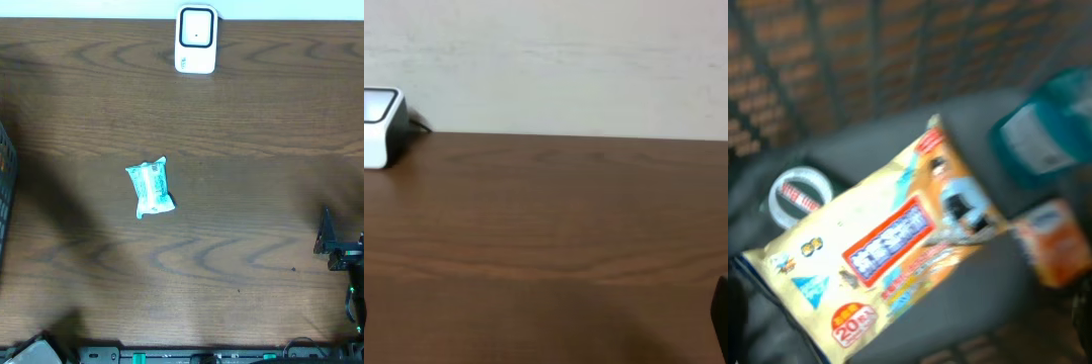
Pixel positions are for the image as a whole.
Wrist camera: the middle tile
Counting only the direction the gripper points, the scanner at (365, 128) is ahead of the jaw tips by 38.0 cm.
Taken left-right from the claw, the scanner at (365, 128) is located 23.2 cm left.
